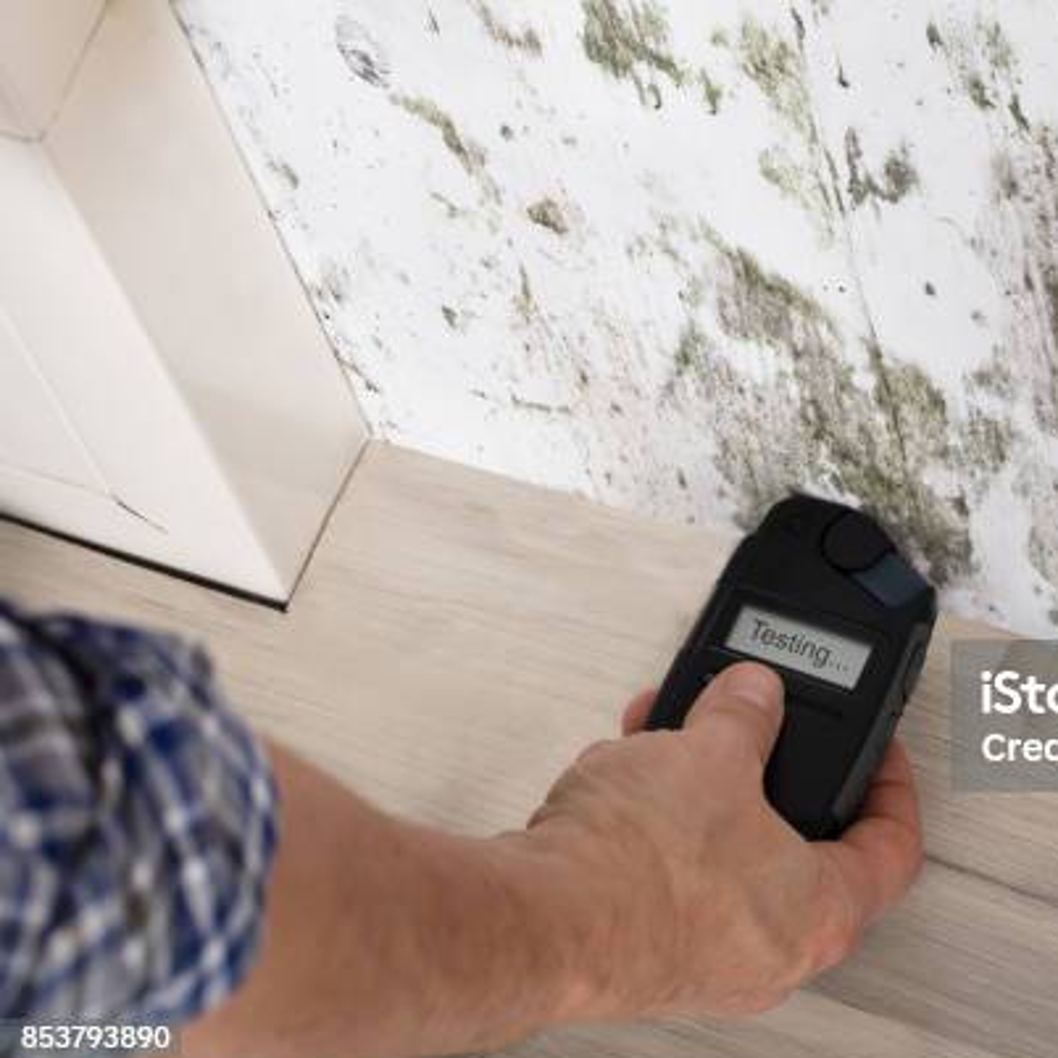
[request] Before I do anything, I need to know how wide the black handheld device at (814, 648) is.
[reply] 9.4 centimetres
